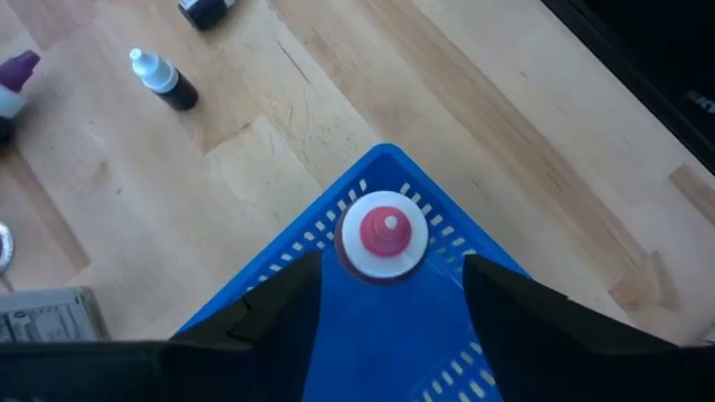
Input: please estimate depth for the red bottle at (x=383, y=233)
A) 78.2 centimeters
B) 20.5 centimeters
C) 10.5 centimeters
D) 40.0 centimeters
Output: C
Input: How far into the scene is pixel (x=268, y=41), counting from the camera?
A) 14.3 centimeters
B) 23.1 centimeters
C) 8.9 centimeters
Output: B
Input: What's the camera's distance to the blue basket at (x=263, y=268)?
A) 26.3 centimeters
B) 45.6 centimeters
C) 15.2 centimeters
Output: C
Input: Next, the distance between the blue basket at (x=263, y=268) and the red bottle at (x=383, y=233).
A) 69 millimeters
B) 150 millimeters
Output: A
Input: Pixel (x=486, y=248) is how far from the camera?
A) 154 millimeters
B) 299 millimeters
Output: A
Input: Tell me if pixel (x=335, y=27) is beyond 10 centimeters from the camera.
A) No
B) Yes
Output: B
